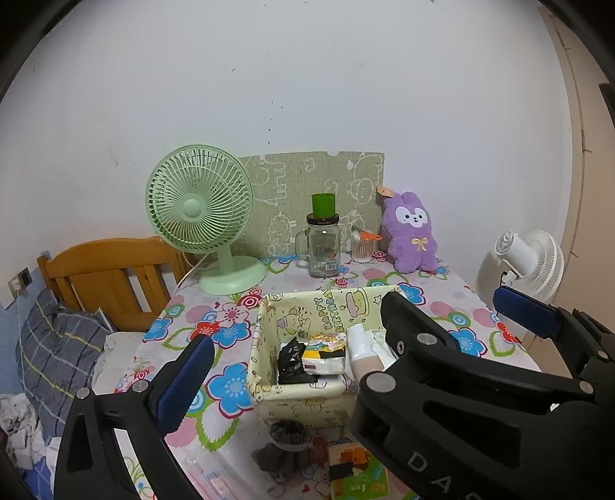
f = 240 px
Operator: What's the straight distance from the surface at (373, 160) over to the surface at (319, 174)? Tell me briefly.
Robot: They're about 0.150 metres apart.
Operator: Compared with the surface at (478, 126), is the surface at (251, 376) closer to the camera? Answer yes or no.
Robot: Yes.
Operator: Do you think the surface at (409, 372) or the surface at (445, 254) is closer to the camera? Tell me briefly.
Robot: That's the surface at (409, 372).
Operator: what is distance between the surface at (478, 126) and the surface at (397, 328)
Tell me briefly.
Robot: Best guess: 0.812 metres.
